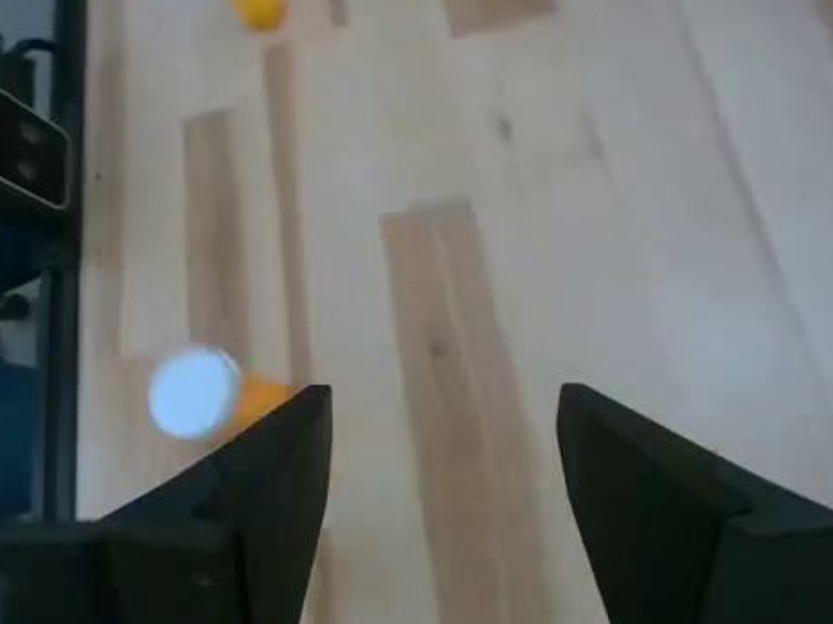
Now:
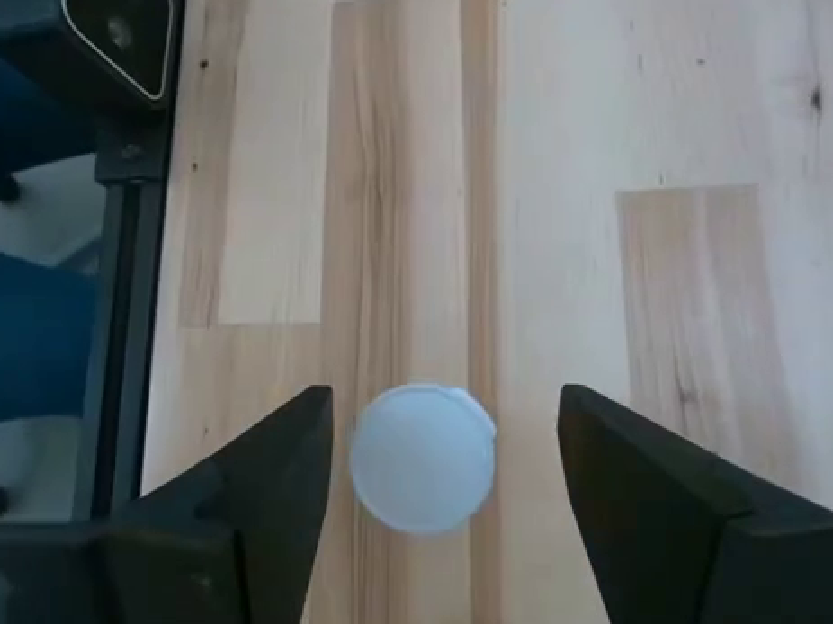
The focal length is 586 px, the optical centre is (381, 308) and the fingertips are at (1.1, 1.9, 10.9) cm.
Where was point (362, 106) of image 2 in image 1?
[207, 189]
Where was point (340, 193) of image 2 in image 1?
[197, 253]
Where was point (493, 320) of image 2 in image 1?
[305, 321]
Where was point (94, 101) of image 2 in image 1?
[22, 219]
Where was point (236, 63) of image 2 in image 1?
[120, 174]
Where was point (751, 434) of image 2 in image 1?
[481, 370]
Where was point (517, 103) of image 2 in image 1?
[310, 167]
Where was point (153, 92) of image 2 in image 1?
[59, 204]
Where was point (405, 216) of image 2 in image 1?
[241, 261]
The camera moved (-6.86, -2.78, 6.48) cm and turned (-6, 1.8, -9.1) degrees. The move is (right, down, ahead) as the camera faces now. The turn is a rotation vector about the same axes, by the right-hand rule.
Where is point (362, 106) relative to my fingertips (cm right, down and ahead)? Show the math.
Match in image 1: (207, 189)
Lens distortion: small
Corrected for the turn = (207, 189) rotated by (6, -1.8, 9.1) degrees = (208, 93)
Shift in x = 208 - 362 = -154 px
Pixels from centre = 208 - 381 = -173 px
Depth = (focal length * move right - pixels from centre * move ahead) / shift = (586 * (-6.86) - (-173) * 6.48) / (-154) = (-4019.96 - (-1121.04)) / (-154) = -2898.92 / (-154) = 18.8 cm
Right of the camera = (x - centre x) * depth / focal length = (362 - 381) * 18.8 / 586 = -0.6 cm
Down from the camera = (y - centre y) * depth / focal length = (106 - 308) * 18.8 / 586 = -6.5 cm
Offset = (right, down, depth) - fingertips = (-0.6, -6.5, 18.8) - (1.1, 1.9, 10.9) = (-1.7, -8.4, 7.9) cm
Between the fingers? no
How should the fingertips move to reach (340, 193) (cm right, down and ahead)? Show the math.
Match in image 1: (197, 253)
Lens distortion: small
Corrected for the turn = (197, 253) rotated by (6, -1.8, 9.1) degrees = (189, 159)
Shift in x = 189 - 340 = -151 px
Pixels from centre = 189 - 381 = -192 px
Depth = (focal length * move right - pixels from centre * move ahead) / shift = (586 * (-6.86) - (-192) * 6.48) / (-151) = (-4019.96 - (-1244.16)) / (-151) = -2775.8 / (-151) = 18.4 cm
Right of the camera = (x - centre x) * depth / focal length = (340 - 381) * 18.4 / 586 = -1.3 cm
Down from the camera = (y - centre y) * depth / focal length = (193 - 308) * 18.4 / 586 = -3.6 cm
Offset = (right, down, depth) - fingertips = (-1.3, -3.6, 18.4) - (1.1, 1.9, 10.9) = (-2.4, -5.5, 7.5) cm
Between the fingers? no
